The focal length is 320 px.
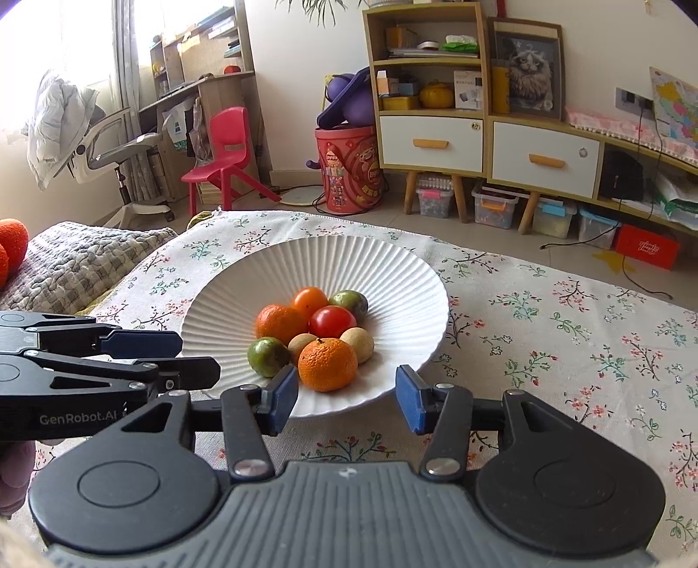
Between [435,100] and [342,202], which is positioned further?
[342,202]

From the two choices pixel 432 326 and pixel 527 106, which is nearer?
pixel 432 326

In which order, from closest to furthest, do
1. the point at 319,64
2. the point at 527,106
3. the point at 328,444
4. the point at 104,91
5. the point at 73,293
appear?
the point at 328,444 → the point at 73,293 → the point at 527,106 → the point at 319,64 → the point at 104,91

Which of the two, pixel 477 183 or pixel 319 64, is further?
pixel 319 64

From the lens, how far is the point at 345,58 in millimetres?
1119

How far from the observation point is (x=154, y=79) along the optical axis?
1613 millimetres

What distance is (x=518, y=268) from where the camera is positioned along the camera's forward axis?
0.327 meters

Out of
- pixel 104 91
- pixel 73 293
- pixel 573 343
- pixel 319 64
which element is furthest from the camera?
pixel 104 91

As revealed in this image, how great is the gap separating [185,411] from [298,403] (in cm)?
11.0

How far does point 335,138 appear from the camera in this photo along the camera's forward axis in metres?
1.112

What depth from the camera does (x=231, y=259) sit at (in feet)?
1.283

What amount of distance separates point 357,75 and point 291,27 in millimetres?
608

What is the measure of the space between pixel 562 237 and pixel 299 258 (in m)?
1.055

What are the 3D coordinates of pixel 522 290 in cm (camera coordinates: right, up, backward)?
(17.9, 0.7, -29.6)

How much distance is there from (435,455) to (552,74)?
1.304m

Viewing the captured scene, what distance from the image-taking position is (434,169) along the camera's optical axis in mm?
1022

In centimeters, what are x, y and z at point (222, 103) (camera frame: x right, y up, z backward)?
(-63.3, 98.5, -135.4)

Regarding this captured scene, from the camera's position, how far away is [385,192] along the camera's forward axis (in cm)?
130.7

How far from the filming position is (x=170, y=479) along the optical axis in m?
0.047

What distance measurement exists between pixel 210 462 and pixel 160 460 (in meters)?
0.162

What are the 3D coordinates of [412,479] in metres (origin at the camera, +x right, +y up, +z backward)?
(0.012, -0.034, -0.053)

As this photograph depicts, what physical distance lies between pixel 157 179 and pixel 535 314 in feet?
7.224

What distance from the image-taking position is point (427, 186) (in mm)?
1110
